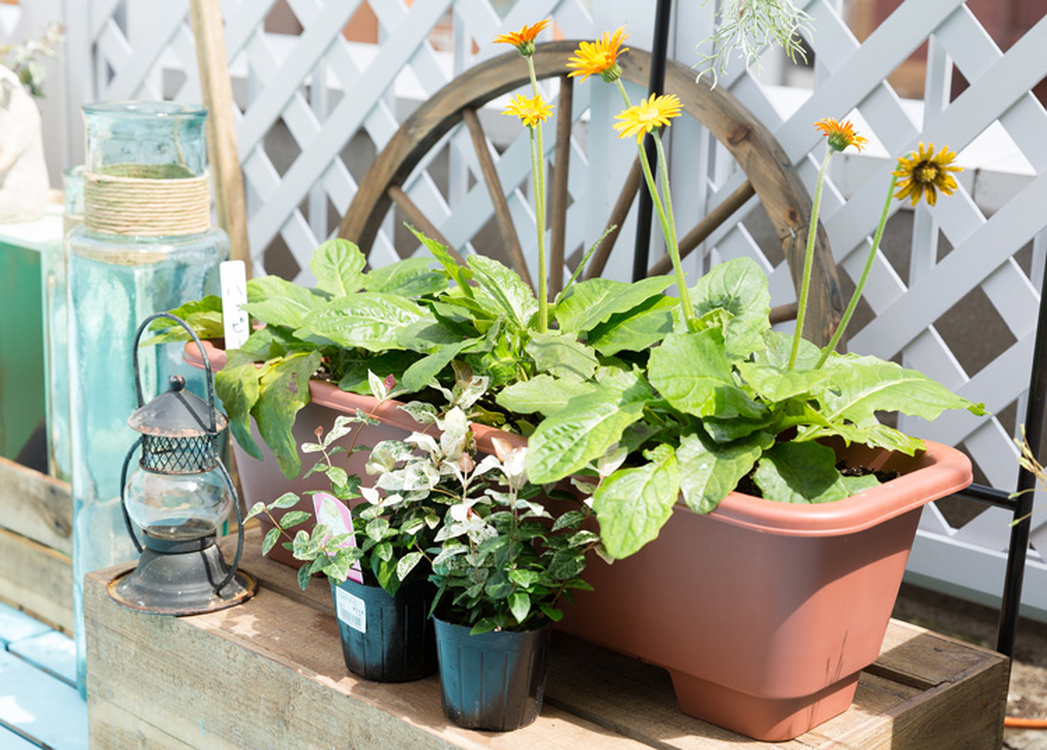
In this image, the depth of the metal lantern is roughly 1.59 m.
In terms of distance to the camera, between the black plastic nursery pot at pixel x=492, y=676 and the twine wrapped around jar at pixel x=147, y=203 the larger belongs to the twine wrapped around jar.
Measured from the camera, the glass jar at pixel x=120, y=291 is 1.85 m away.
In this photo, of the wooden crate at pixel x=588, y=686 and pixel x=825, y=37, the more distant one is pixel x=825, y=37.
